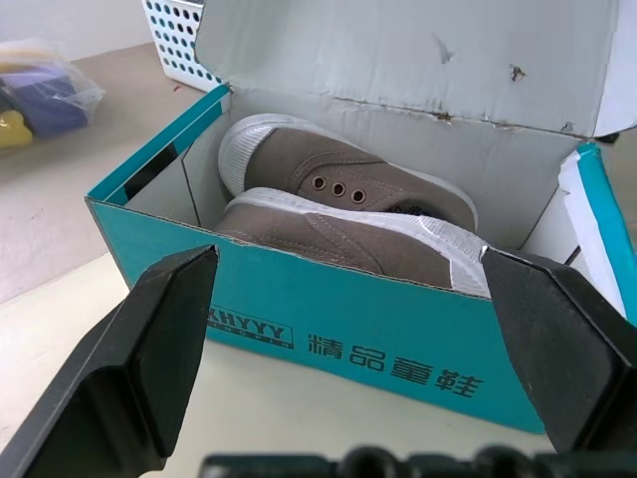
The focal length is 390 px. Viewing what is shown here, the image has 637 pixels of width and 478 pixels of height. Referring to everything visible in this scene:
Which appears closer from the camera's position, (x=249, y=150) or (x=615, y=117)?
(x=615, y=117)

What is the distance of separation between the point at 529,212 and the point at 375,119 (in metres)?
0.11

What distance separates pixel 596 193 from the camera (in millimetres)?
167

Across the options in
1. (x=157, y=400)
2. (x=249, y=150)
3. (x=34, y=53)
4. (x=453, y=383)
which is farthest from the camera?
(x=34, y=53)

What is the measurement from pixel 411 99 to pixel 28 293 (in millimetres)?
256

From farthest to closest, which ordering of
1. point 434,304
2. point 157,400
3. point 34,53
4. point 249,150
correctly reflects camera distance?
1. point 34,53
2. point 249,150
3. point 434,304
4. point 157,400

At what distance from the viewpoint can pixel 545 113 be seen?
205 millimetres

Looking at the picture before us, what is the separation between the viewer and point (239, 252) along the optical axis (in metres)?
0.15

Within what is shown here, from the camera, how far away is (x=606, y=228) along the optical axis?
0.488 ft

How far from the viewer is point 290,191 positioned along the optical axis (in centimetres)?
23.1

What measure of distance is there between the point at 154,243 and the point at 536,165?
0.20 metres

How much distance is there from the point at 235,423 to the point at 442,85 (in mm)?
209

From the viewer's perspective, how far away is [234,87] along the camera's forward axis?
0.816 ft

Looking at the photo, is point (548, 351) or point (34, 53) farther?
point (34, 53)

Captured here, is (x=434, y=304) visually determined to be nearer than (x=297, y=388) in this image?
Yes

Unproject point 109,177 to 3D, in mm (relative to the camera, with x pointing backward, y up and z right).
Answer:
(-164, 27, -87)

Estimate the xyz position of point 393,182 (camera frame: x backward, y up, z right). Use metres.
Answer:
(-0.220, 0.033, 0.043)

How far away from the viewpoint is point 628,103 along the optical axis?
0.18 metres

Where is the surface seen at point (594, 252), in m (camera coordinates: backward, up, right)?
(-0.149, -0.004, 0.107)

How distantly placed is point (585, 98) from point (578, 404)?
19.2cm

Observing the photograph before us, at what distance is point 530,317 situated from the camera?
8.1cm

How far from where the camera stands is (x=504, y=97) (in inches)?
8.28
